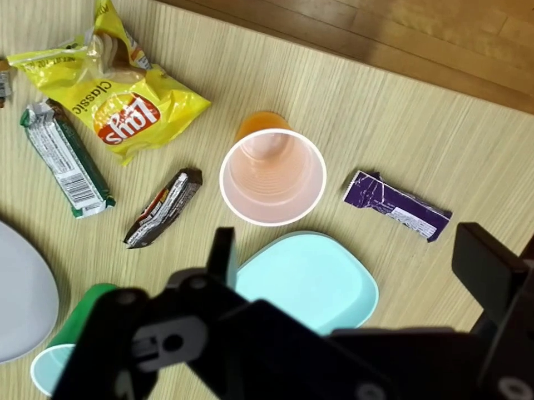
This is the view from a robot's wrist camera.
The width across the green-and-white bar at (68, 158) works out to 42 mm.
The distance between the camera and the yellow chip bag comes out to 358 mm.
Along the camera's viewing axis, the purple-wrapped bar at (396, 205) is 477 mm out.
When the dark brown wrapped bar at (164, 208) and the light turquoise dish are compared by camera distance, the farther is the light turquoise dish.
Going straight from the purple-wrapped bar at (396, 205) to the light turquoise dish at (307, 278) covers 153 mm.
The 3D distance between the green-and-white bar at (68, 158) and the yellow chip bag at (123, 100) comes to 112 mm.
